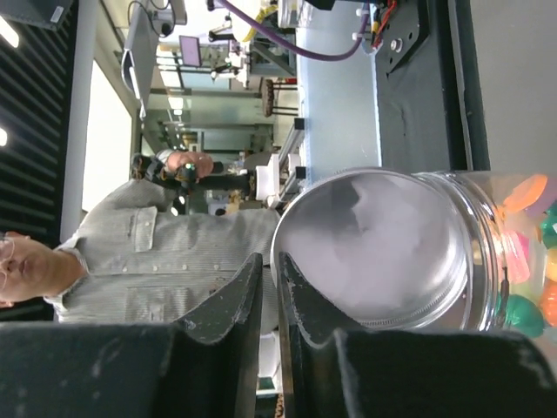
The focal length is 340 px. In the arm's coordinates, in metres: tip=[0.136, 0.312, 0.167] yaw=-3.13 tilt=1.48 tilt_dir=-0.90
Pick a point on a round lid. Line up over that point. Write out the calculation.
Round lid: at (372, 235)
Where the gripper would land: (447, 256)
Error right in the image ≈ -0.008 m
Error up in the image ≈ 0.009 m
Image right, in the arm's axes = (cos(yaw), sin(yaw)) = (cos(-3.13), sin(-3.13)) = (-1.000, -0.012)
Image up, in the arm's axes = (-sin(yaw), cos(yaw)) = (0.012, -1.000)
Move = error right * image right + error up * image up = -0.008 * (-1.000, -0.012) + 0.009 * (0.012, -1.000) = (0.008, -0.009) m
New position = tip + move = (0.136, 0.312) + (0.008, -0.009) = (0.144, 0.303) m
Distance to move = sqrt(0.008^2 + (-0.009)^2) = 0.012 m
Lined up before moving (within 0.02 m)? 0.012 < 0.02, so yes
